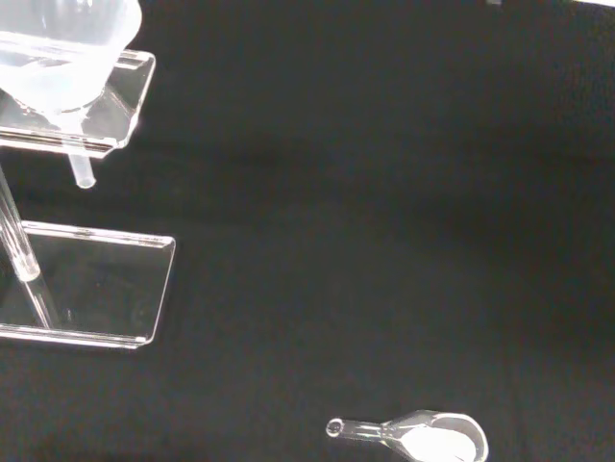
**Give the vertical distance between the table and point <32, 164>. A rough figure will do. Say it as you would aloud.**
zero inches

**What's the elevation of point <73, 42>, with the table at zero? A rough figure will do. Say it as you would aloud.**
eight inches

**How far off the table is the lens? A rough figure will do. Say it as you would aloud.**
fifteen inches

